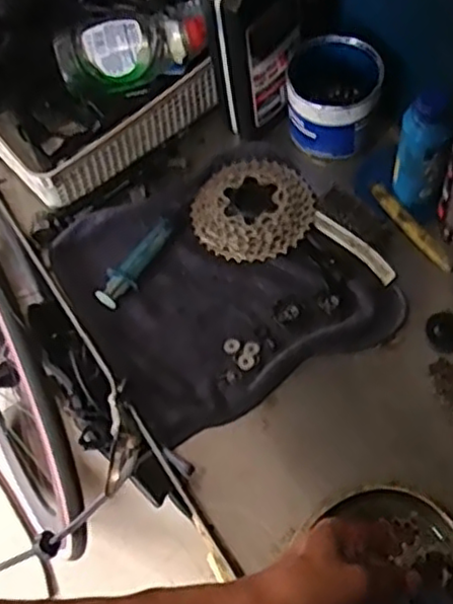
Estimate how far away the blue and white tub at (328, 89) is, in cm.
75.5
